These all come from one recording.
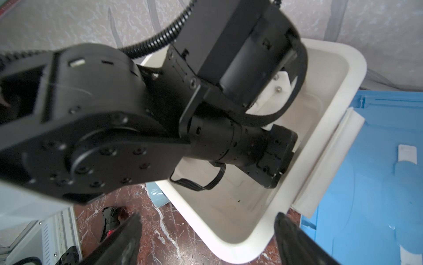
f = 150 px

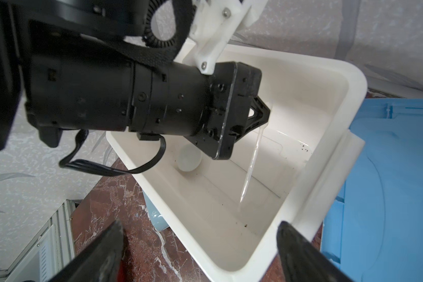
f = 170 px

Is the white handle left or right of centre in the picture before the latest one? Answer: right
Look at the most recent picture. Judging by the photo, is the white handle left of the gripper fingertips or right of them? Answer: right
